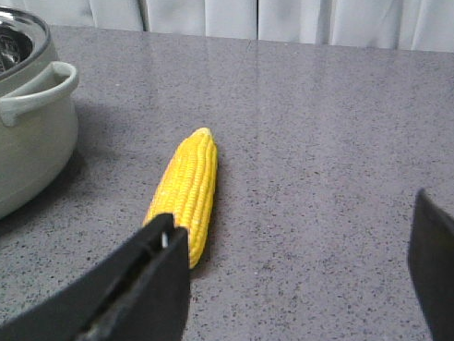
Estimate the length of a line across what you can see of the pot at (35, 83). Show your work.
Actual span ≈ 16.9 cm
Opposite edges: (36, 17), (36, 193)
Span in the image = 193 - 17 = 176 px
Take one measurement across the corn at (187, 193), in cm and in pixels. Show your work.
Actual span ≈ 4.7 cm
Opposite edges: (161, 182), (211, 203)
Span in the image = √((211 - 161)² + (203 - 182)²) = 54 px
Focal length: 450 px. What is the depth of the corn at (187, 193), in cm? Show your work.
Distance = focal length × actual span / span in the image = 450 × 4.7 / 54 = 39.2 cm
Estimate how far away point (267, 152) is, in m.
0.511
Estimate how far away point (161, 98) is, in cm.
60.3
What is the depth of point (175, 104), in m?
0.591
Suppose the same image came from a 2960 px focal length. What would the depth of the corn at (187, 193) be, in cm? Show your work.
Distance = focal length × actual span / span in the image = 2960 × 4.7 / 54 = 257.6 cm
